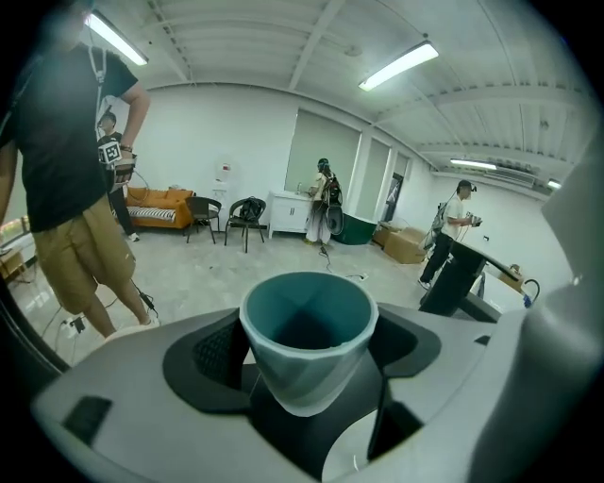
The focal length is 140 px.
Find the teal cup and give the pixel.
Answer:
(307, 339)

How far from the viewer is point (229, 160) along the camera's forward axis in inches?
78.84

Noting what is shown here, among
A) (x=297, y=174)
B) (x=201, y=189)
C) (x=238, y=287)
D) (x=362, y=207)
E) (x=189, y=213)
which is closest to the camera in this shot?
(x=238, y=287)

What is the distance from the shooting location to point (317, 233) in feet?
7.792

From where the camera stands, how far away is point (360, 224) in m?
2.635

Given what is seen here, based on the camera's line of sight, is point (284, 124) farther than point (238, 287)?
Yes

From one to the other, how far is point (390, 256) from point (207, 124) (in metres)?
4.024

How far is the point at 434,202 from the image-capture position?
11.986 feet

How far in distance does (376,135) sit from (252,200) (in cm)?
301.8

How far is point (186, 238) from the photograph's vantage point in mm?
1715

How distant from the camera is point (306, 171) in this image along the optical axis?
2.599 meters

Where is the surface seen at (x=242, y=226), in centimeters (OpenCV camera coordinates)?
(-115.3, -23.7, 253.0)

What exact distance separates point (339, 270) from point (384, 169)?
2.926m

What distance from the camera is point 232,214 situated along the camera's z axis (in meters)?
1.855

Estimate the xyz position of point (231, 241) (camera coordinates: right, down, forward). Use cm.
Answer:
(-105.8, 3.6, 195.9)

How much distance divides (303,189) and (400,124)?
253.6 cm

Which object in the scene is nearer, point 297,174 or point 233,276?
point 233,276

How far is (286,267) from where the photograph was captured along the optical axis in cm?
168.0
